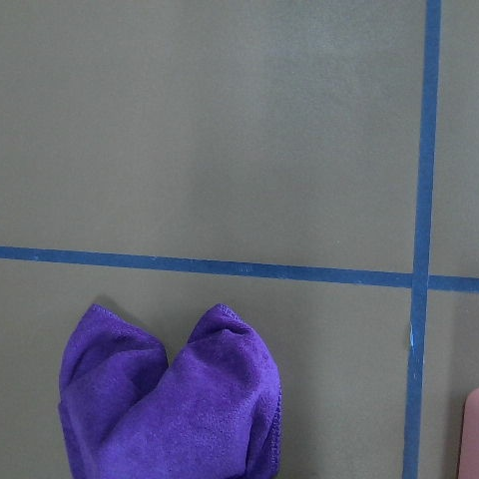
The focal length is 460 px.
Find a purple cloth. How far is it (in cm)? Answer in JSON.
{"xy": [201, 418], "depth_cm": 28.0}
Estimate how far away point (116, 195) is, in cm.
36.2
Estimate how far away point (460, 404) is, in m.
0.310
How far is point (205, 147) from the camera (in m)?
0.351
